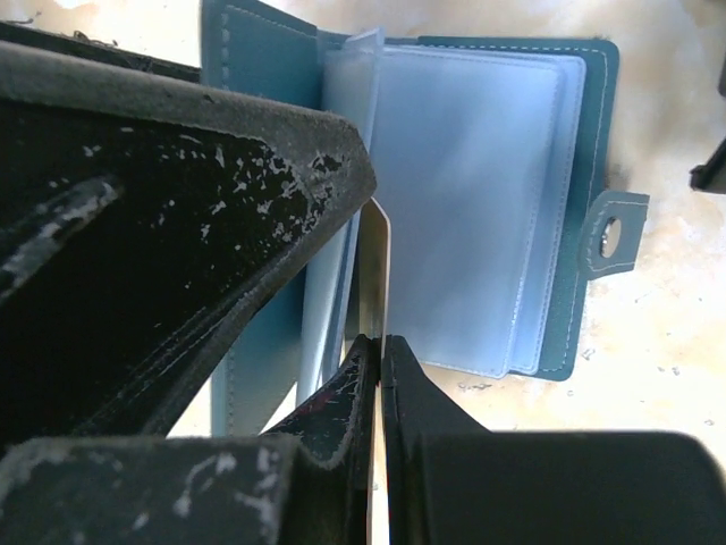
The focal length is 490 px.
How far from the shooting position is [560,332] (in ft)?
0.49

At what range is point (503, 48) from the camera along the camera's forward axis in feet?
0.47

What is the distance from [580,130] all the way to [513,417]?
101mm

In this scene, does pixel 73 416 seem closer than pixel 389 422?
Yes

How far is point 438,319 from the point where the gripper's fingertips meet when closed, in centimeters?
1.9

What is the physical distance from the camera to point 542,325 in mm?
146

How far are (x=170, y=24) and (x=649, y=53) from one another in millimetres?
151

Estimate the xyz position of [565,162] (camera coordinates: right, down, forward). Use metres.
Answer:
(0.058, -0.031, 0.136)

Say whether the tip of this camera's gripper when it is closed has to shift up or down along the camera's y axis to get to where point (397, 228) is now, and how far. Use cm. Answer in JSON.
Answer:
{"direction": "up", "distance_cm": 3.5}

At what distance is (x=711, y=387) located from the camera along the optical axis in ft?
0.50

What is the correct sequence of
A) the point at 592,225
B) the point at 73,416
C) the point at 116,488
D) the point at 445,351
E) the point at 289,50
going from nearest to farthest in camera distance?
the point at 116,488, the point at 73,416, the point at 289,50, the point at 592,225, the point at 445,351

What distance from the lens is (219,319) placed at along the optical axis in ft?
0.22

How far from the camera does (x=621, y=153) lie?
0.465 ft

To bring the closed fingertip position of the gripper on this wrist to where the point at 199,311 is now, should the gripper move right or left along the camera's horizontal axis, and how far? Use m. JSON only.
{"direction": "left", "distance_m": 0.028}

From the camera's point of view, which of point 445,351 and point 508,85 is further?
point 445,351

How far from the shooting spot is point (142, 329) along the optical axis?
5.9 centimetres

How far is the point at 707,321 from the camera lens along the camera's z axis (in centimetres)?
14.8

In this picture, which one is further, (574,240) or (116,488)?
(574,240)

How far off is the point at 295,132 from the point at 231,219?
14 mm

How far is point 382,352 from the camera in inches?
4.99

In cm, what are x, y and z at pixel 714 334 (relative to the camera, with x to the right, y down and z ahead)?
(11.3, 2.0, 14.8)

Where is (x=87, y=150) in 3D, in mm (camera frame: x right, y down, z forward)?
(-26, -11, 47)

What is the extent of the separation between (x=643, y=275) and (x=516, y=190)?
0.171 feet

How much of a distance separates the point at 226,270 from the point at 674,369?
0.506ft

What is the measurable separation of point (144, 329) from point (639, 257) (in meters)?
0.14

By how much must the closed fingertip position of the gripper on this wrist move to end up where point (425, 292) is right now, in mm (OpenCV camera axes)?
(13, -15, 3)

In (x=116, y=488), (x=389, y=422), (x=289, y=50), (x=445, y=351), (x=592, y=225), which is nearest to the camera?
(x=116, y=488)
